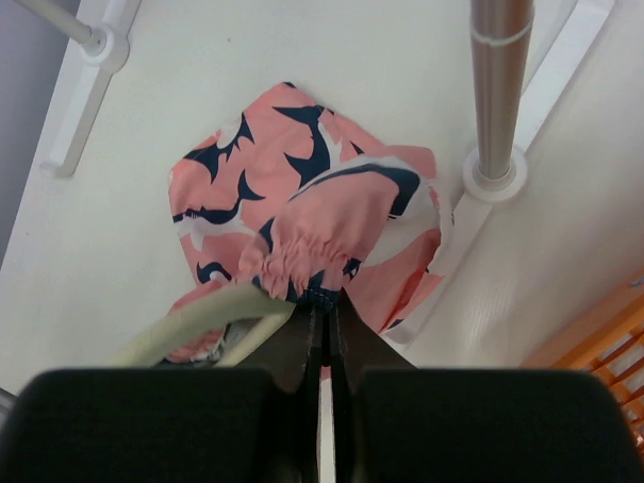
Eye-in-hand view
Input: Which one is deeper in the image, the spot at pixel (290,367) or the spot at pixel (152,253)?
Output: spot at pixel (152,253)
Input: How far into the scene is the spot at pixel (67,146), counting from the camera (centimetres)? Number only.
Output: 54.4
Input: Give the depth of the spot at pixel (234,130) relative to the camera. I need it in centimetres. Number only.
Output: 46.8
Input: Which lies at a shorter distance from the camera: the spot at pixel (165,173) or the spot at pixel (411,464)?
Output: spot at pixel (411,464)
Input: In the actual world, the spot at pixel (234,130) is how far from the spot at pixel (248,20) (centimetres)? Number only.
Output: 14.1
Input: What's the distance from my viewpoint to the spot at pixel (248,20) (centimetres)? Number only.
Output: 49.5
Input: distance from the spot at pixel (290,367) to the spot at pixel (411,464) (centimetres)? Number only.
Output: 5.0
